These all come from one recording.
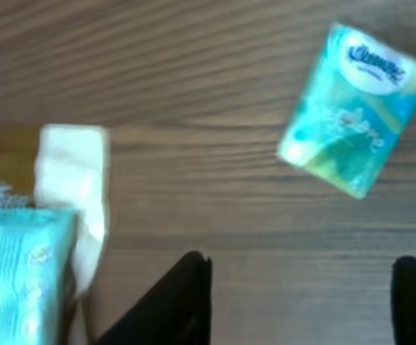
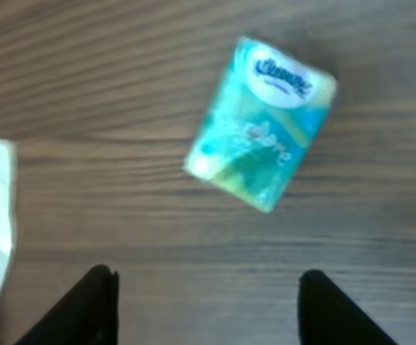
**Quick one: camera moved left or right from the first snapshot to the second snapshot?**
right

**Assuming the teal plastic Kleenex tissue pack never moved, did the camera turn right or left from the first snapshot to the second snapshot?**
right

